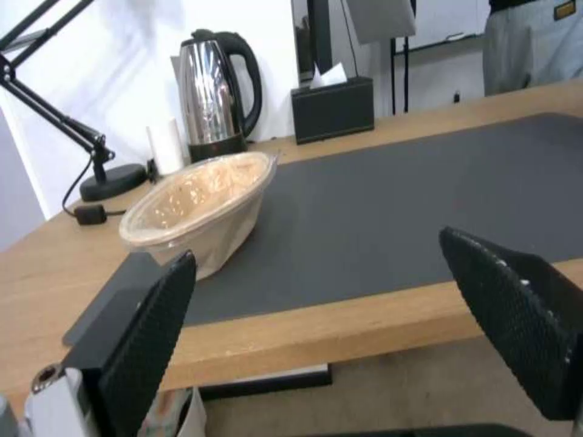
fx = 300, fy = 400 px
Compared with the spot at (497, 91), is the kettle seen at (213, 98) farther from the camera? No
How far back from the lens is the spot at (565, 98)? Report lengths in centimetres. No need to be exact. Roughly 68 cm.
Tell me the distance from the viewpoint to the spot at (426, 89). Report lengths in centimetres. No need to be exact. I'd say 282 cm.
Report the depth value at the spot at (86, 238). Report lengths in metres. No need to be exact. That's 0.49 m.
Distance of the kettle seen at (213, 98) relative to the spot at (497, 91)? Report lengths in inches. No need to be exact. About 42 in.
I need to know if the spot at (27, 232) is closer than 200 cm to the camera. Yes
